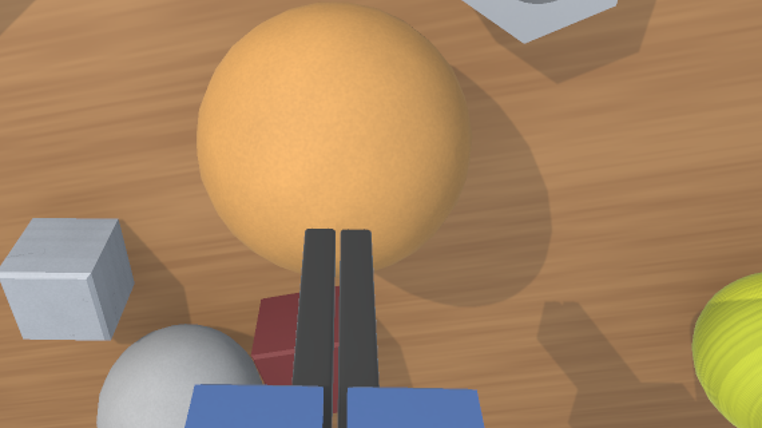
Could you estimate how far the ball @ 333,134 is from the camera?
Answer:
13.2 centimetres.
How far should I advance the hand so its fingertips are level with the block @ 67,278?
Answer:
6.5 centimetres.
What about the ball @ 162,396, within 20 centimetres of the jaw tips? Yes or no?
Answer:
Yes.
How much do the fingers need to go left or right to get in line with the ball @ 333,134?
Answer:
Left: 0.1 centimetres.
Measured only along the gripper's pointing direction, how far away from the fingertips is the surface at 729,153?
Answer:
8.8 centimetres.
Quick one: lateral offset from the jaws to the block @ 67,278?
Answer:
Left: 8.2 centimetres.
how far forward must the claw go to be level with the surface at 429,344
Answer:
9.2 centimetres.
